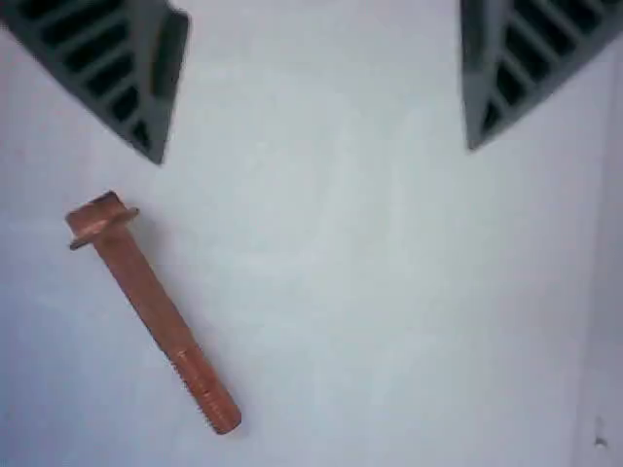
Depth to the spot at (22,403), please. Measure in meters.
0.267 meters
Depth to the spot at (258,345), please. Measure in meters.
0.276 meters
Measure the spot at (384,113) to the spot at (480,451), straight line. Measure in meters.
0.226 meters
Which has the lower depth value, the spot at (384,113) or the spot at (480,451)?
The spot at (480,451)
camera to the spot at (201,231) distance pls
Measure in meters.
0.290 meters
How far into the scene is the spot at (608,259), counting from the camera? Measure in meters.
0.294 meters
